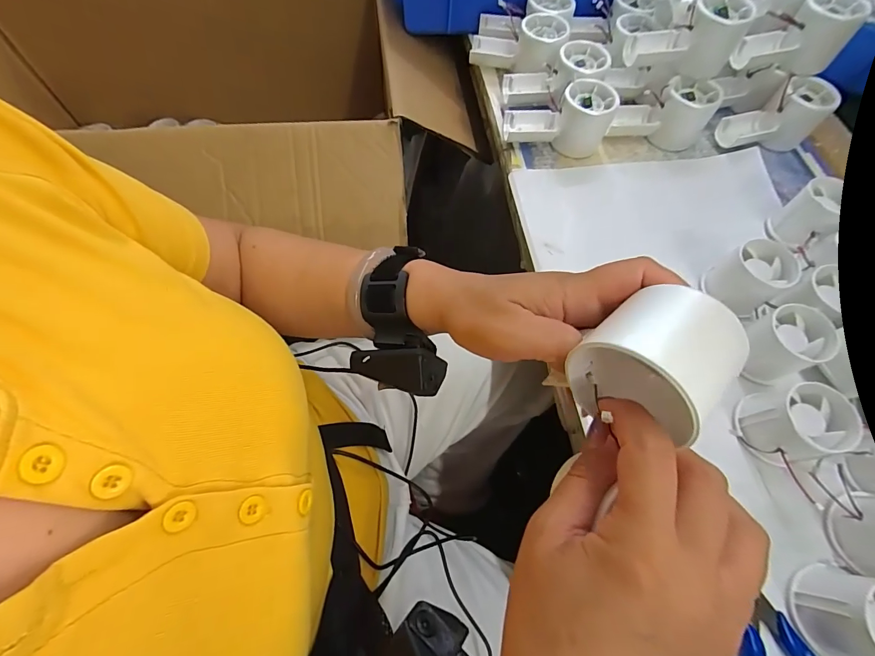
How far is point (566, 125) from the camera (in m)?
0.41
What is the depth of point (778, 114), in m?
0.42
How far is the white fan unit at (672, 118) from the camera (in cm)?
45.3
